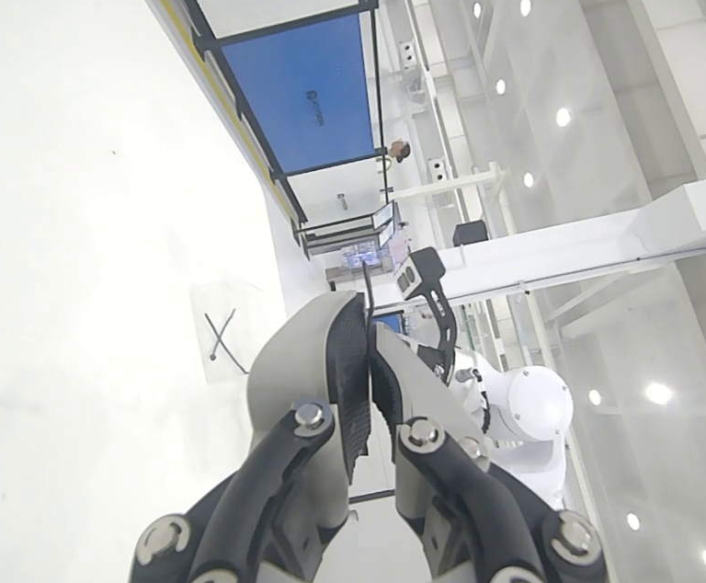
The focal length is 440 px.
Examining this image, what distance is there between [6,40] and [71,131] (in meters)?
0.052

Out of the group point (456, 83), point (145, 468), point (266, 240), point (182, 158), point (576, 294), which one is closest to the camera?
point (145, 468)

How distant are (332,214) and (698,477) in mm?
4074

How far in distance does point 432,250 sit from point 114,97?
297 millimetres

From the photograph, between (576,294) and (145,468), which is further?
(576,294)

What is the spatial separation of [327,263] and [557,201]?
2546 mm

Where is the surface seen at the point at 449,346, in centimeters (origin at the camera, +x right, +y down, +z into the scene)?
(9.6, 5.5, 40.7)

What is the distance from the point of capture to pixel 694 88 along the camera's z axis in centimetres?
276.4

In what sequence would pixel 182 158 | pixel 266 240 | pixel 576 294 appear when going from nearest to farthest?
1. pixel 182 158
2. pixel 266 240
3. pixel 576 294

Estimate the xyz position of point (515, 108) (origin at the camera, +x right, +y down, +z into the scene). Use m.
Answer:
(1.857, -2.084, 4.865)

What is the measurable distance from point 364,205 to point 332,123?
144.2 centimetres

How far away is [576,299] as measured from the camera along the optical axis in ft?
13.600

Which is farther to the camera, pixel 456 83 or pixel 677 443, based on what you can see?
pixel 456 83

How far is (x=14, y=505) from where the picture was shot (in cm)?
17.3

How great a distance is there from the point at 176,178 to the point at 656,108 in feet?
12.928

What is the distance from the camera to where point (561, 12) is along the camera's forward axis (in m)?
3.873

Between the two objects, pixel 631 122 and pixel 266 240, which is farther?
pixel 631 122

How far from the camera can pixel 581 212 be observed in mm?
3945

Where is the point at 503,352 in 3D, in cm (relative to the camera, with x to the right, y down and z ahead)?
(184.6, 75.3, 501.0)

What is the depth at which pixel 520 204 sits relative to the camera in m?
4.986

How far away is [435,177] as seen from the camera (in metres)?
5.176

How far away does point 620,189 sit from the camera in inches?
135.49

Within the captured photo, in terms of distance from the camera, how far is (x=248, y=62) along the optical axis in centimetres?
271.4
